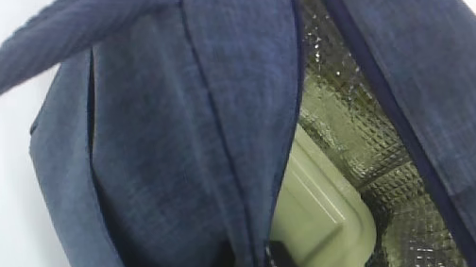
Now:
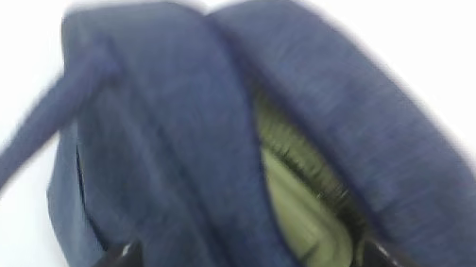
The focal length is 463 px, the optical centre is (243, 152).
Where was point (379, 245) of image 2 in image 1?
on the gripper
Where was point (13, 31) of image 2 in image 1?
out of view
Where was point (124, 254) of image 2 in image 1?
on the gripper
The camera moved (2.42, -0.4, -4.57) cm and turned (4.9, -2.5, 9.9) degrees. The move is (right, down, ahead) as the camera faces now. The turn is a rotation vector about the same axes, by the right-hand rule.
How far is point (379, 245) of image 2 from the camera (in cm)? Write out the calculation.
In image 1: it moves with the camera, so can't triangulate
Depth by eye ≈ 11.1 cm
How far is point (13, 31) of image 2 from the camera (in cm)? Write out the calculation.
In image 1: out of view, so can't triangulate
Depth by eye ≈ 41.4 cm
